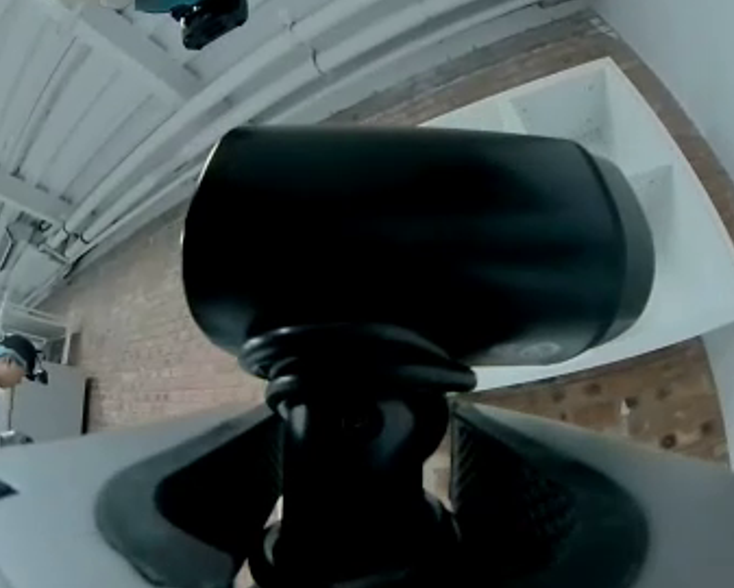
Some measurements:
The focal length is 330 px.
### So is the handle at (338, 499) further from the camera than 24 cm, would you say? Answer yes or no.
No.

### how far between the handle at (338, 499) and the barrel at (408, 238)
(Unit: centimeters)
Estimated: 8.4 cm.

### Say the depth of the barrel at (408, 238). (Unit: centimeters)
Around 8.8 cm.

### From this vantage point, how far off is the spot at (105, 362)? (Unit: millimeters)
Approximately 1929 mm.

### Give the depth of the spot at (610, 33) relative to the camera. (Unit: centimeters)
Estimated at 87.5 cm.

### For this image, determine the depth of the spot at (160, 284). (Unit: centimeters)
Roughly 181.3 cm from the viewpoint.

